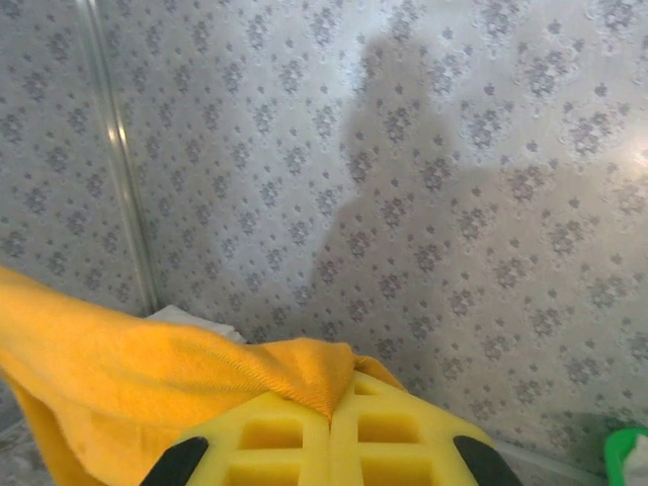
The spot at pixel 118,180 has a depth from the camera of 33.5 inches.
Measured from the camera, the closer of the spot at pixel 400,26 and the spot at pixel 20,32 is the spot at pixel 400,26.
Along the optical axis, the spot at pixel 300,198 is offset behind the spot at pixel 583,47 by 10.0 inches.
